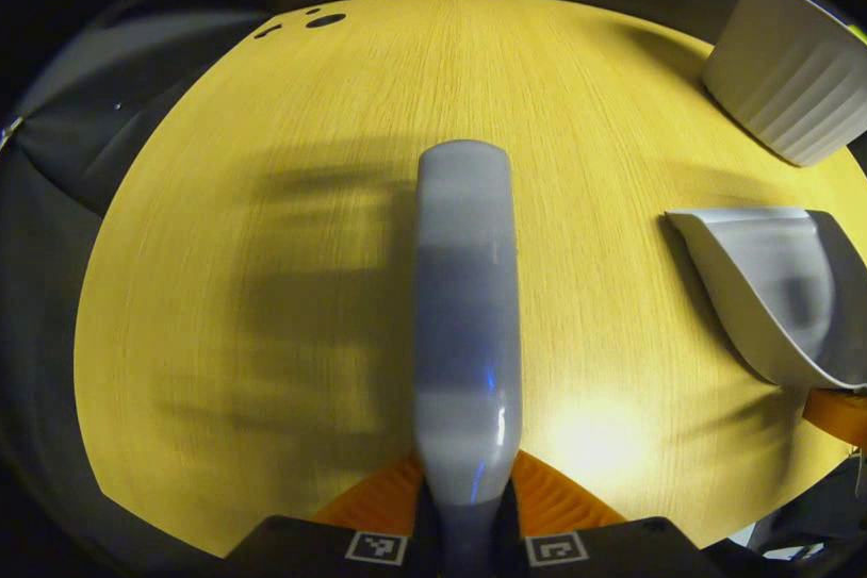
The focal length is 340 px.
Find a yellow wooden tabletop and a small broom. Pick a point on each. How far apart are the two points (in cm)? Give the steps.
Yellow wooden tabletop: pixel (299, 227), depth ≈ 16.5 cm
Small broom: pixel (465, 321), depth ≈ 10.4 cm
Difference across the image ≈ 10.5 cm
Depth difference = 16.5 − 10.4 = 6.1 cm
Distance = √(difference across the image² + depth difference²) = √(10.5² + 6.1²) = 12.1 cm
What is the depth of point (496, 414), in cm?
9.7
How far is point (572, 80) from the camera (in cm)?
20.9
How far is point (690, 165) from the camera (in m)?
0.201
